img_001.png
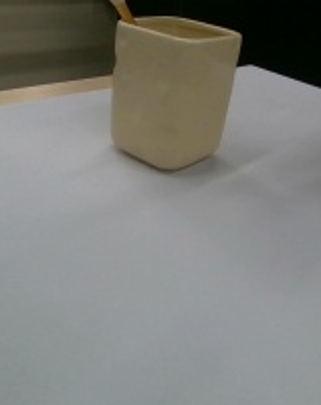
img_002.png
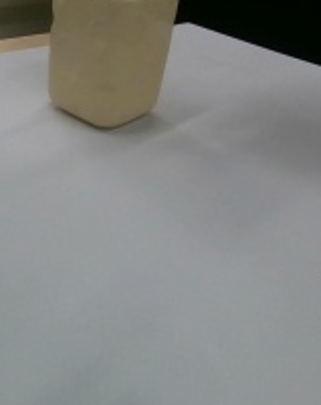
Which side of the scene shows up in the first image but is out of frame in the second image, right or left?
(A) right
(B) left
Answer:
(B)
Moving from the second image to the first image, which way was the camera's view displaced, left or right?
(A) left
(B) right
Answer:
(A)
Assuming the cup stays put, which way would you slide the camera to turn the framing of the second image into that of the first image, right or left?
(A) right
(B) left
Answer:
(B)
